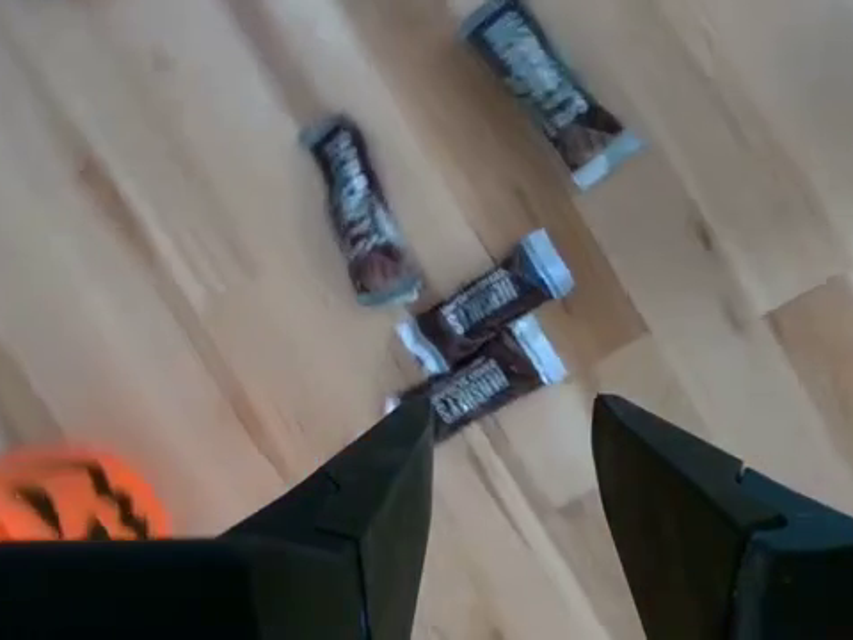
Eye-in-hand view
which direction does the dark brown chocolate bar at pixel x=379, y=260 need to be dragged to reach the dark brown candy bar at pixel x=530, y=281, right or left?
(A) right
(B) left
A
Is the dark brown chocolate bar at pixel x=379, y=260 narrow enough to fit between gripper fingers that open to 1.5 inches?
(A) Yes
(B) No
A
